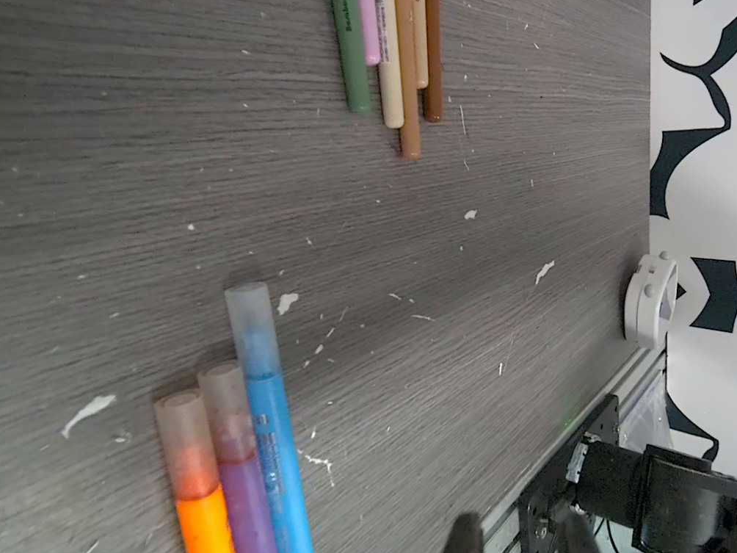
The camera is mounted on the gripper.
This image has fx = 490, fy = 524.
Q1. How much farther off is pixel x=463, y=317 than pixel x=122, y=345? Give it in mm. Leave out the unit.
A1. 123

Q2. Please estimate how far pixel x=409, y=137 lies from pixel x=652, y=461. Give it in mm. Leave out the unit.
A2. 335

Q3. Can you tell how far pixel x=622, y=105 is from the camera? Give it in mm. Leave out the unit.
A3. 482

Q4. So how far away from us is pixel x=652, y=461 in this picture? Give it in mm. Leave out the unit.
A4. 385

Q5. please estimate depth for pixel x=409, y=137
Give it in mm. Leave out the unit.
A5. 271

Q6. Estimate the distance between the camera and pixel x=428, y=314. Give it in mm. Leave out the unit.
A6. 304

Q7. Tell me the distance between the camera and pixel x=98, y=55. Give it in mm. Leave out the unit.
A7. 191

Q8. From pixel x=622, y=105, how far is pixel x=428, y=314? Give it in mm. Leave out the unit.
A8. 355

